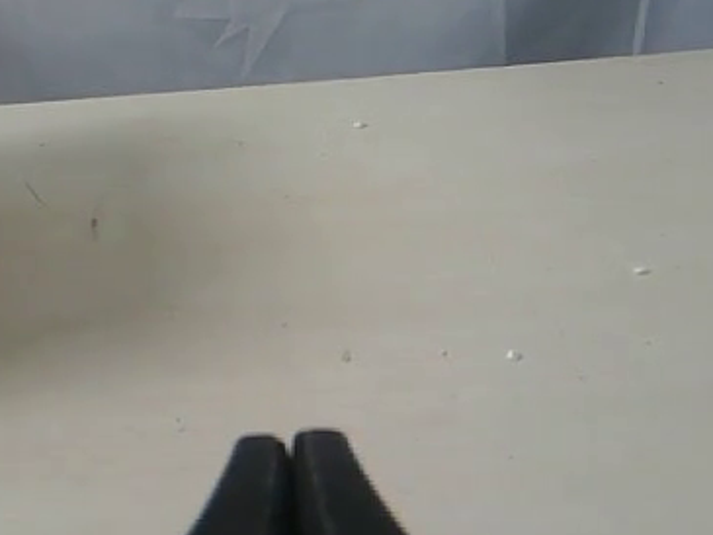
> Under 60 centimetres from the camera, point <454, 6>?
No
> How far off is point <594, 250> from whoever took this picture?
48.2 centimetres from the camera.
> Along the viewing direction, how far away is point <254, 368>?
Roughly 40.8 centimetres.
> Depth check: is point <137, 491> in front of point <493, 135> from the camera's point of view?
Yes
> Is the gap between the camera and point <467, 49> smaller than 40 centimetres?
No
